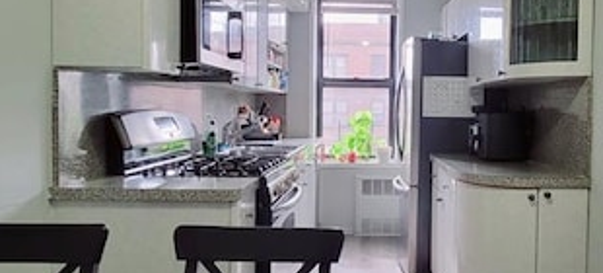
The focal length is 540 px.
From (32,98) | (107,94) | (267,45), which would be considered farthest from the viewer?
(267,45)

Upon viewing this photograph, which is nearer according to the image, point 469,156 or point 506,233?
point 506,233

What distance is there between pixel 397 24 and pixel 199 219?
345cm

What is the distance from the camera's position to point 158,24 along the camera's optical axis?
2.16 m

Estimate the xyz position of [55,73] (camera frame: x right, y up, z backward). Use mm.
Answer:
(-902, 242, -2180)

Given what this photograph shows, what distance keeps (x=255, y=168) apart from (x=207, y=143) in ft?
3.30

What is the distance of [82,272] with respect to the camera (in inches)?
59.9

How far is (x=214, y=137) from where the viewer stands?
3.66m

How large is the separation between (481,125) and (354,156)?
203cm

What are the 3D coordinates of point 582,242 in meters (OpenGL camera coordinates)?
(1.25, -0.47, -2.24)

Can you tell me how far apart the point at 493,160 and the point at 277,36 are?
2137 millimetres

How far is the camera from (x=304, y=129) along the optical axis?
17.0 ft

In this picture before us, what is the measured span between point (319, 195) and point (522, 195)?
287 cm

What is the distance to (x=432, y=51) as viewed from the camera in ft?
11.5

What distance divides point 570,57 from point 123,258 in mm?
2019

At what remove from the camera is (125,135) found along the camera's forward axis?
2.52 meters

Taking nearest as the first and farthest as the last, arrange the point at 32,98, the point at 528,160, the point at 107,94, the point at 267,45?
1. the point at 32,98
2. the point at 107,94
3. the point at 528,160
4. the point at 267,45

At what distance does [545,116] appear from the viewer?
2891mm

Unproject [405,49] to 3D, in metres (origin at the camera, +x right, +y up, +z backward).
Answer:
(0.79, 0.65, -3.94)

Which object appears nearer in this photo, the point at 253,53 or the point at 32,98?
the point at 32,98

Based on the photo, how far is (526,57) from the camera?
242 cm

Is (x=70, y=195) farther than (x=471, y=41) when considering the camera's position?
No

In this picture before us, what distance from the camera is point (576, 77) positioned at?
7.46ft
